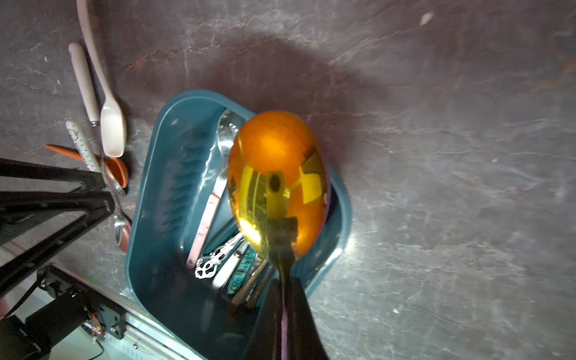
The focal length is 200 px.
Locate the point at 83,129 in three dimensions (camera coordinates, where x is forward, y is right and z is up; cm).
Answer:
(27.5, -27.4, 5.9)

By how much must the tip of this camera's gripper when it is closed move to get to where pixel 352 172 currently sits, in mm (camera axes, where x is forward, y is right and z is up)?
(93, 63, 53)

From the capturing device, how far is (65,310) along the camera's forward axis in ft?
1.155

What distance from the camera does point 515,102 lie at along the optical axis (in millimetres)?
143

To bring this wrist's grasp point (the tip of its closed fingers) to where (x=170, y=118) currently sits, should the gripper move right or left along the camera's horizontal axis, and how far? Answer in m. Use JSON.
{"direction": "left", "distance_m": 0.087}

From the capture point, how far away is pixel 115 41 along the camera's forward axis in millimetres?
224

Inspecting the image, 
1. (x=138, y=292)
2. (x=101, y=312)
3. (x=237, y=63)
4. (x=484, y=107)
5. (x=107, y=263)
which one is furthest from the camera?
(x=101, y=312)

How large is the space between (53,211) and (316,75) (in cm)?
20.4

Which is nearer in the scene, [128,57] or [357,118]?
[357,118]

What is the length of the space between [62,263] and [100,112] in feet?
1.075

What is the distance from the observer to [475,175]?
16.1 centimetres

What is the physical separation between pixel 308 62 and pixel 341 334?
278 millimetres

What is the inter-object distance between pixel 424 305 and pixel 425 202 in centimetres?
10.3

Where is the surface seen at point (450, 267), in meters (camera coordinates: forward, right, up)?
(0.185, 0.152, -0.078)

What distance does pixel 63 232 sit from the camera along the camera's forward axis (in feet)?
0.429

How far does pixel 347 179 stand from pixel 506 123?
4.66 inches

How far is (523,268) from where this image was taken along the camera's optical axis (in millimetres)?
168

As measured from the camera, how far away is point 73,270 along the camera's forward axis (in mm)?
382

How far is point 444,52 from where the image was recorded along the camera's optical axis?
0.147m

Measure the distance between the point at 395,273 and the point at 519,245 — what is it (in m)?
0.097

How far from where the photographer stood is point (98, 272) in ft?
1.175

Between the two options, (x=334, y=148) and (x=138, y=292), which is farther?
(x=138, y=292)

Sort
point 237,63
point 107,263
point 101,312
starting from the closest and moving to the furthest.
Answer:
point 237,63, point 107,263, point 101,312

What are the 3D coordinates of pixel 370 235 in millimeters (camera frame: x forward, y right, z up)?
(198, 84, -54)

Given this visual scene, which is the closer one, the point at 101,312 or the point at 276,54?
the point at 276,54

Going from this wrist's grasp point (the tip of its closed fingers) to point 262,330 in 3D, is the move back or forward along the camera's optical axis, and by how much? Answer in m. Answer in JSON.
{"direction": "back", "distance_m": 0.028}

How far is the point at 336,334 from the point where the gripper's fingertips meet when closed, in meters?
0.203
